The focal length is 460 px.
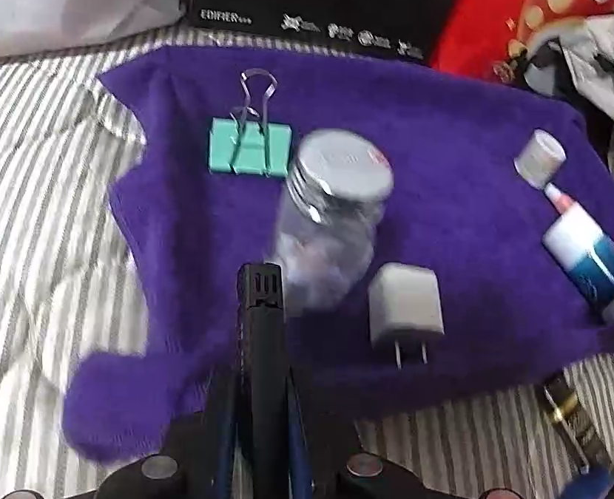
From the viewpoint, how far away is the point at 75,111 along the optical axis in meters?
0.244

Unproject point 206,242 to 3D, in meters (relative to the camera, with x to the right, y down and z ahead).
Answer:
(-0.044, -0.003, 0.197)

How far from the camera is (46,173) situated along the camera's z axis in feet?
0.693

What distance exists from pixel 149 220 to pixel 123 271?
0.037 metres

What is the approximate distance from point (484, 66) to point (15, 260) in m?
0.379

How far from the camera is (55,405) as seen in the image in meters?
0.149

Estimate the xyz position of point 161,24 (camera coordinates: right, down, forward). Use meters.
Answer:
(-0.107, -0.175, 0.305)

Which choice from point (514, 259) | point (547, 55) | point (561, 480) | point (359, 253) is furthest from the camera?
point (547, 55)

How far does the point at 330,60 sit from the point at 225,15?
0.110 metres

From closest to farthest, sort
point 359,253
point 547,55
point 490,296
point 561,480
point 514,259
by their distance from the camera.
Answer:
point 359,253 < point 561,480 < point 490,296 < point 514,259 < point 547,55

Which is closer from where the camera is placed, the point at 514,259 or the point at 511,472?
the point at 511,472

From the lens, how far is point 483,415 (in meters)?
0.194

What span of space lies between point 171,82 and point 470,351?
206mm

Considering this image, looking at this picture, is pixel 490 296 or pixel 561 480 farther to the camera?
pixel 490 296

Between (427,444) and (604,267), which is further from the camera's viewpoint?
(604,267)

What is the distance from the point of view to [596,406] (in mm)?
213

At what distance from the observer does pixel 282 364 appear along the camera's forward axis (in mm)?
113

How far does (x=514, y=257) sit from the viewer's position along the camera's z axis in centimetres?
25.5

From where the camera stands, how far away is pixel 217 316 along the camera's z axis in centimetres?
17.5

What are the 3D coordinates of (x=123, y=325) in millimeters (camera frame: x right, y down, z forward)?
(-76, 32, 176)

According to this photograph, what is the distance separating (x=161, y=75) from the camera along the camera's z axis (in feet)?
0.729

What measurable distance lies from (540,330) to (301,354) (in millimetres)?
140

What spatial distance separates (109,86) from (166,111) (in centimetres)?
4.7
